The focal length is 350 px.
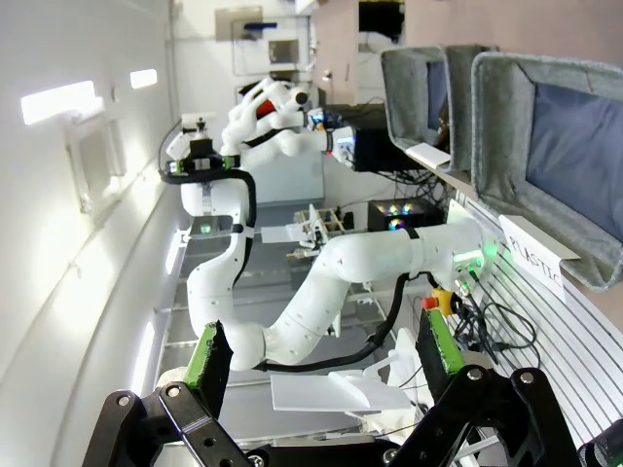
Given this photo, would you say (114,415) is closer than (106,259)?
Yes

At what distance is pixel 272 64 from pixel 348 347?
400.1 centimetres

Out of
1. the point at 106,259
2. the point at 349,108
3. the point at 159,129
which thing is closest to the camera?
the point at 349,108

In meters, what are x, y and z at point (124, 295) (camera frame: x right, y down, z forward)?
(-1.577, 0.461, 2.668)

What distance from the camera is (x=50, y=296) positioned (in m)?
1.630

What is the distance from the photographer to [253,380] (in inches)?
125.61

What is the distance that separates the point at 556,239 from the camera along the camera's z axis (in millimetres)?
395

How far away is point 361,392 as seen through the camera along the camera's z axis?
36.62 inches

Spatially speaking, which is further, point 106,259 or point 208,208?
point 106,259

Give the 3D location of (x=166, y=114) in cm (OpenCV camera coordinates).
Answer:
(-201.4, -175.3, 443.0)

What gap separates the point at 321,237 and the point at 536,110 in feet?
7.381

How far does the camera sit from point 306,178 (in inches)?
211.24

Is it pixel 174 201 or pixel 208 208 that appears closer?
pixel 208 208

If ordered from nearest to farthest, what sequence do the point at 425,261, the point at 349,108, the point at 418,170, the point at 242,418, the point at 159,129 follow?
the point at 425,261
the point at 418,170
the point at 349,108
the point at 242,418
the point at 159,129

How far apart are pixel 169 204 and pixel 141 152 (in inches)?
41.90

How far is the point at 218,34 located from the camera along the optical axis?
14.280 feet

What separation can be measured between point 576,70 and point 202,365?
0.450m

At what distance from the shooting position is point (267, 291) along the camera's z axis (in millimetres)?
4177

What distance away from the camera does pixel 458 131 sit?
51.5 centimetres

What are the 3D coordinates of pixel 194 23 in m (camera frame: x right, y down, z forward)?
(-1.680, -3.092, 4.201)

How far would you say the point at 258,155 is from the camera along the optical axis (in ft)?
5.775

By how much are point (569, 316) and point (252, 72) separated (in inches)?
201.94

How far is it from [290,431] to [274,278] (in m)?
2.020
